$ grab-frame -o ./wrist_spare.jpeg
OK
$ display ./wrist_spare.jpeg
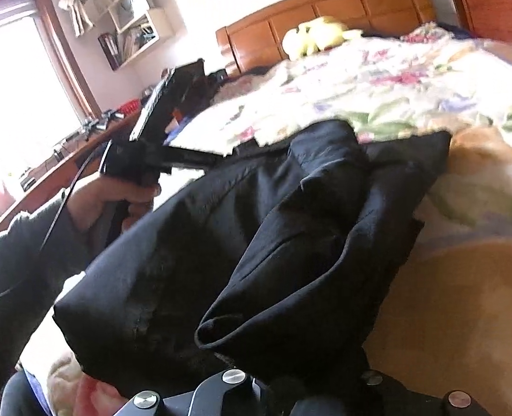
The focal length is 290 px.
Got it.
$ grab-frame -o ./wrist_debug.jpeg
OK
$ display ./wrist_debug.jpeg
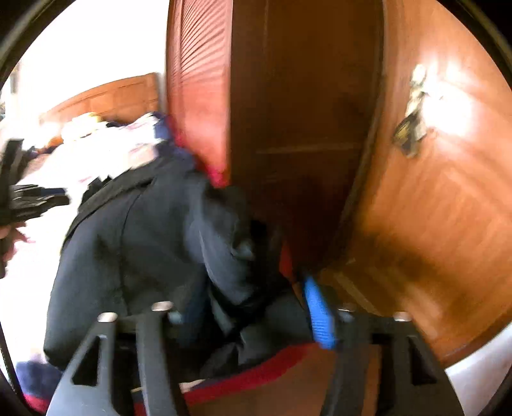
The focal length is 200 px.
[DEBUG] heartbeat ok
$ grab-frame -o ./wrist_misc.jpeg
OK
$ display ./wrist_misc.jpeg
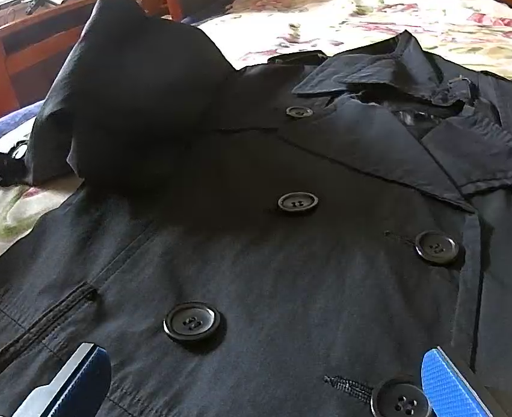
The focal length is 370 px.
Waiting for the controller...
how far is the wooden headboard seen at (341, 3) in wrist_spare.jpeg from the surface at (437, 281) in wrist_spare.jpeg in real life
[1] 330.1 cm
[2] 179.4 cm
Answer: [2] 179.4 cm
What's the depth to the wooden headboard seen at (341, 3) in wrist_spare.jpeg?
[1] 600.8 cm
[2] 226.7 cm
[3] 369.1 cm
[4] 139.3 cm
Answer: [4] 139.3 cm
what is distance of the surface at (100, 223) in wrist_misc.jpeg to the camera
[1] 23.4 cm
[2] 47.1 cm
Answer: [1] 23.4 cm
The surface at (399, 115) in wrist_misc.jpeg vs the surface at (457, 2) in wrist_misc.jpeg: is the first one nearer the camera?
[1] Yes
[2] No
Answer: [1] Yes
